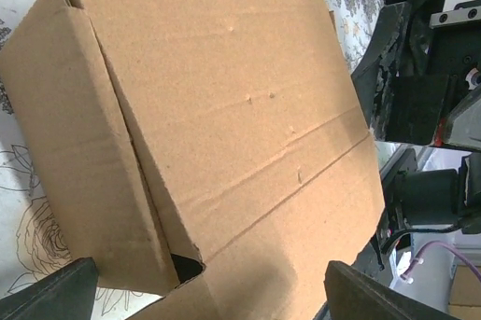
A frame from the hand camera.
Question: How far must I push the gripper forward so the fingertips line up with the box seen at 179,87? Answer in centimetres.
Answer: 3.5 cm.

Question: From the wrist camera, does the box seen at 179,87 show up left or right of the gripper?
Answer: Left.

